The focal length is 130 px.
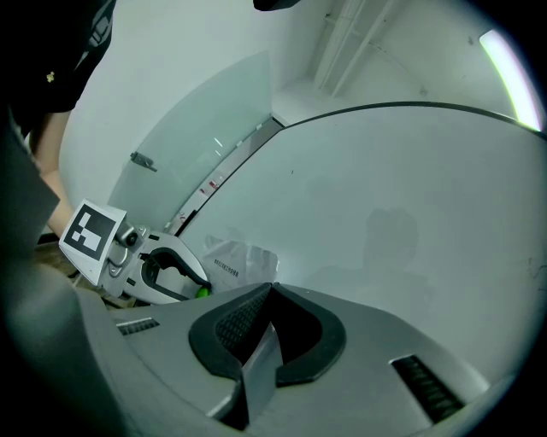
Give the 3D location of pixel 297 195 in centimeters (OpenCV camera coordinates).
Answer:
(3.1, -2.8, 16.7)

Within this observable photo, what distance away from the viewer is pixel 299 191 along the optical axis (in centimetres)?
17.1

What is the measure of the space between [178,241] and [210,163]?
4.751 feet

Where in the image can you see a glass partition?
[205, 128]

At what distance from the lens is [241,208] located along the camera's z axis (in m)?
0.252

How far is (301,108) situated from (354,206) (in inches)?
80.25

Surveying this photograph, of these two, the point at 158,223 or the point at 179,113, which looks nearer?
the point at 179,113

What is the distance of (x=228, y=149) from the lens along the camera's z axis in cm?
138.3

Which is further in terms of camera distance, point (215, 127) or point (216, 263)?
point (215, 127)

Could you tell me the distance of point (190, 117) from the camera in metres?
0.768

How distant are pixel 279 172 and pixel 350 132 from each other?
153mm

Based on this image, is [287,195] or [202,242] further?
[202,242]

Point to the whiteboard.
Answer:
(410, 187)

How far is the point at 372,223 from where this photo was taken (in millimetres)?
88

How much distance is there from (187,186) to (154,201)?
38.7cm

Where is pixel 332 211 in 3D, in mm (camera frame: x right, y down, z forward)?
(56, -6, 119)

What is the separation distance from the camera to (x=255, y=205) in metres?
0.224

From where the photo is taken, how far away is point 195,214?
1.764 feet

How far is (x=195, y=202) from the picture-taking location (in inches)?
73.44
